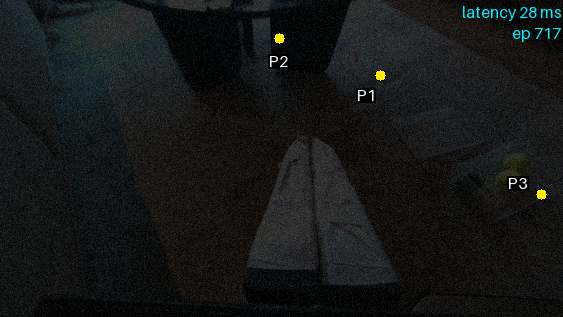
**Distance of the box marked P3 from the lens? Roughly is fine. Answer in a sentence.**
The range from the camera to the box marked P3 is 85 centimetres.

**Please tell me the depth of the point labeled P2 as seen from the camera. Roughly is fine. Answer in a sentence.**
Relative to the camera, the point labeled P2 sits at a depth of 111 centimetres.

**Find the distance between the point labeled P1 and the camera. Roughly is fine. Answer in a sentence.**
The range from the camera to the point labeled P1 is 120 centimetres.

